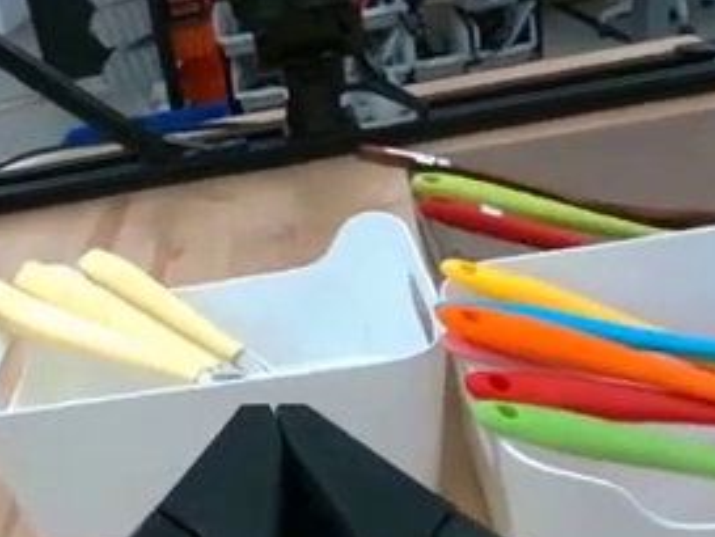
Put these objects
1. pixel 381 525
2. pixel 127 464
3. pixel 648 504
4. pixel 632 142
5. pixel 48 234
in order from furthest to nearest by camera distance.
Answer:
pixel 48 234
pixel 632 142
pixel 127 464
pixel 648 504
pixel 381 525

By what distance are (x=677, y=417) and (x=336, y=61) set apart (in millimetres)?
502

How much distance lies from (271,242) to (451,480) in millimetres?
284

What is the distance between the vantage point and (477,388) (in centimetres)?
28.2

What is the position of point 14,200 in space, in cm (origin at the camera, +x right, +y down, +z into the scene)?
(-31.8, -6.4, 74.6)

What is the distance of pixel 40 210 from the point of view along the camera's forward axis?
744 mm

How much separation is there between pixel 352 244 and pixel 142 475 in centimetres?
16.4

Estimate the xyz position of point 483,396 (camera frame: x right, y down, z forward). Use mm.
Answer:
(38, 41, 281)

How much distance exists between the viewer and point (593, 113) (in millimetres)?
769

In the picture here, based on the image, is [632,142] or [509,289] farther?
[632,142]

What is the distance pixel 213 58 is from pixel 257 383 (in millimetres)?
2492

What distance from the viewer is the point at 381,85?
0.77 metres

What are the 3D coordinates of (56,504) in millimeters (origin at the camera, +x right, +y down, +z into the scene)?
(-124, 97, 331)

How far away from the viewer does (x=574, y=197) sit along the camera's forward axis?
490mm

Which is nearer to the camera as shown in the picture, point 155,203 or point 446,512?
point 446,512

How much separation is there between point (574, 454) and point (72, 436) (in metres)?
0.18

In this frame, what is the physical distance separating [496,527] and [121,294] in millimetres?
209

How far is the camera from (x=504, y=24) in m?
2.39

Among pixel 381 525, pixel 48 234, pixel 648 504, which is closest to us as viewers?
pixel 381 525

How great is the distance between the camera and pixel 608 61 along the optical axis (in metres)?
0.85

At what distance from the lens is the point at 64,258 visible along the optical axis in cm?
63.8

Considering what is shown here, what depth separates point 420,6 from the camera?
238.1 centimetres

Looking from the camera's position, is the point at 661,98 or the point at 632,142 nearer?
the point at 632,142
